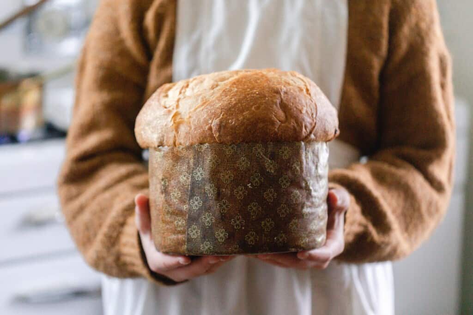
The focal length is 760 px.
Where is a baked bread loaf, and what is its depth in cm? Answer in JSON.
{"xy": [238, 162], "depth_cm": 70.7}
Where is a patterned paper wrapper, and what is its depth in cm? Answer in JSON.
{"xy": [238, 198], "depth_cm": 71.4}
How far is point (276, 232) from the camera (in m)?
0.719
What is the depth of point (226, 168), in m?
0.710
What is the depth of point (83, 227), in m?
0.911
